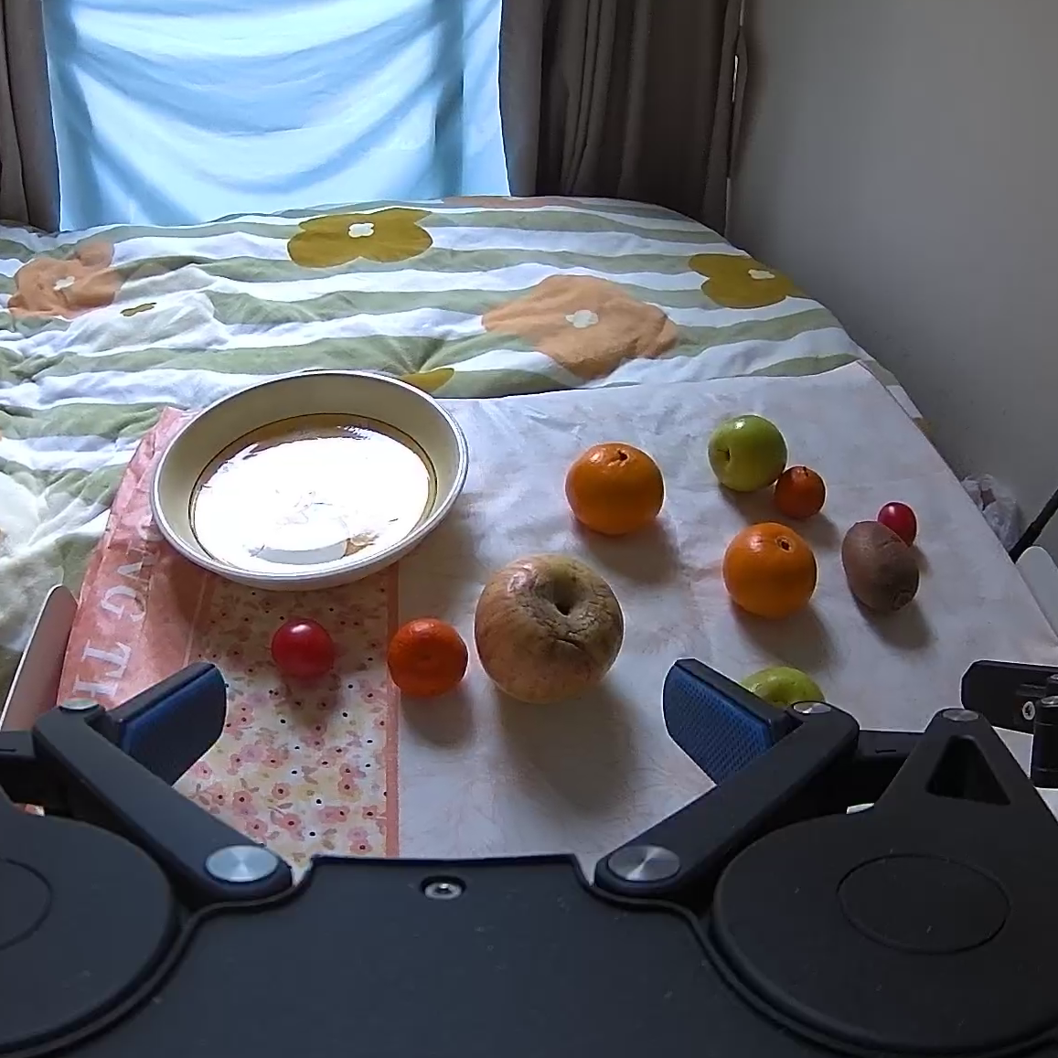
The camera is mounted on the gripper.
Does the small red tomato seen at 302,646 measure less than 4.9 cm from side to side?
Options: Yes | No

Yes

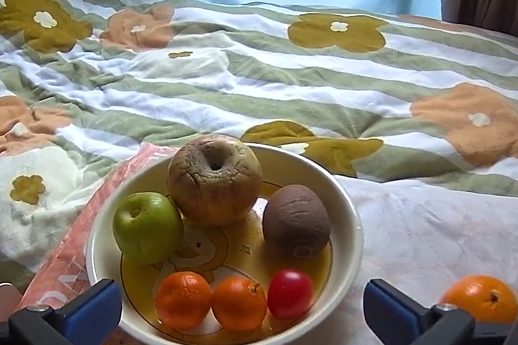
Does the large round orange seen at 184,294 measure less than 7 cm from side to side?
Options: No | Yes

Yes

